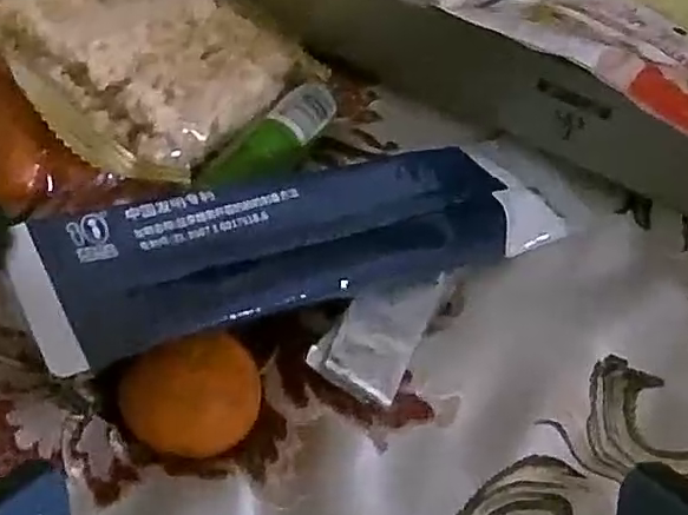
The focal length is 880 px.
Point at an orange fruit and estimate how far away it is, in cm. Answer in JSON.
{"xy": [191, 396], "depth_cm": 19.8}
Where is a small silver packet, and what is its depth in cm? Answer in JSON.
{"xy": [374, 343], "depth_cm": 22.2}
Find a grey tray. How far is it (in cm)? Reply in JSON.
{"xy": [451, 54], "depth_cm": 27.2}
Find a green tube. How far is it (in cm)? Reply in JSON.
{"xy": [280, 137], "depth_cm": 26.1}
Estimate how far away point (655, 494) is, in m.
0.110
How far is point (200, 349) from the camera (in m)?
0.202
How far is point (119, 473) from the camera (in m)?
0.192
